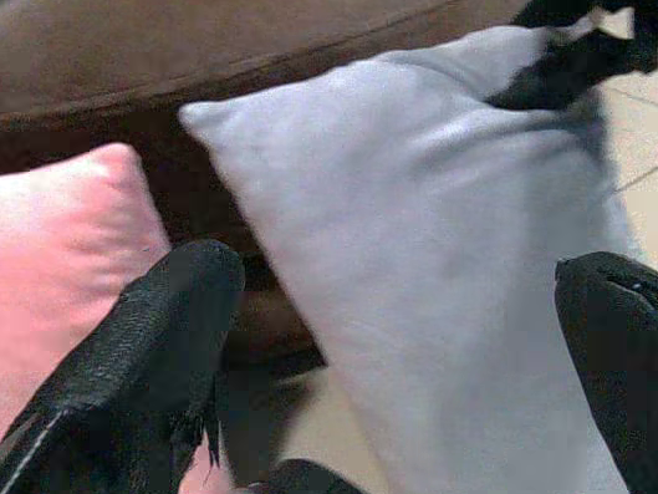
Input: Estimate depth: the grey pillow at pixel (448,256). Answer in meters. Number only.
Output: 0.262
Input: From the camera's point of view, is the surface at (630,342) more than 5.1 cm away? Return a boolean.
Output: True
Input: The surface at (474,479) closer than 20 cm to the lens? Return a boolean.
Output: False
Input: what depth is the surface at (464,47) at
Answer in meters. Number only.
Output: 0.265
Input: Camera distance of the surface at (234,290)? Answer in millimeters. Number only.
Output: 101
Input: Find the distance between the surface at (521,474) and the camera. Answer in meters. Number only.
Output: 0.288
